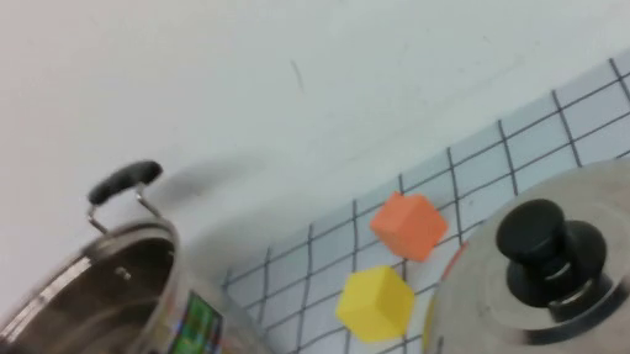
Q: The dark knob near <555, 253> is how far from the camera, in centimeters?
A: Roughly 37.2 centimeters.
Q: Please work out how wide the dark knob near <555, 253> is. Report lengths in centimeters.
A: Roughly 6.1 centimeters.
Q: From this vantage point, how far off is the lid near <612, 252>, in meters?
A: Roughly 0.379 meters.
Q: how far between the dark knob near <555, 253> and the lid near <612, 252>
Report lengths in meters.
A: Roughly 0.031 meters.
